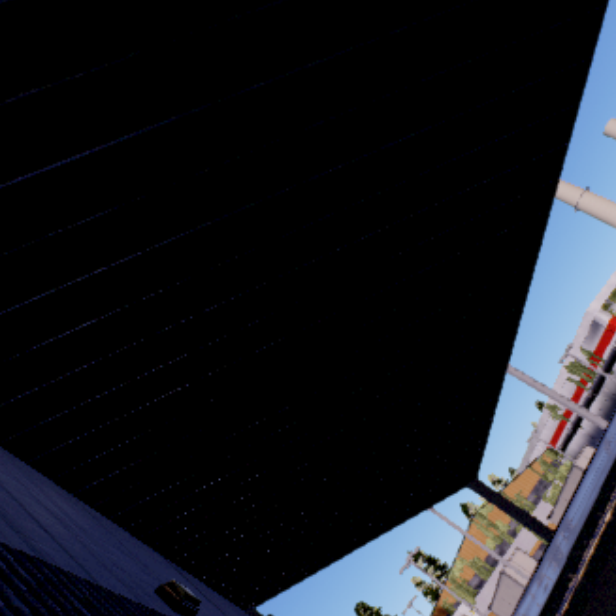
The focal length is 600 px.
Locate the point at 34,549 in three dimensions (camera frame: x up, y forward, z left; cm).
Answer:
(-127, 314, 140)

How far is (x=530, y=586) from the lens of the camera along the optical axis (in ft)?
18.7

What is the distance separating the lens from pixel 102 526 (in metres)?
6.52

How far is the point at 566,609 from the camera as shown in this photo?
350cm

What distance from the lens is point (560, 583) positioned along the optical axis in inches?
143

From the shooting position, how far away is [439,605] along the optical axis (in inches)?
2349

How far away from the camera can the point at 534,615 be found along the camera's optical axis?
4.03 m

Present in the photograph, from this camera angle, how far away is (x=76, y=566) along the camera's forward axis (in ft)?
11.7

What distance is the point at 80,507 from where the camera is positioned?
6.46 metres

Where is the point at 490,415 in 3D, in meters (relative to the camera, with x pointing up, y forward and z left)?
(-2.20, 11.62, -3.70)

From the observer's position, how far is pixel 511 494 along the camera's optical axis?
65485 millimetres

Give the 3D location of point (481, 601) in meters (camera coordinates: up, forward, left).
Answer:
(-31.25, 59.02, -18.45)
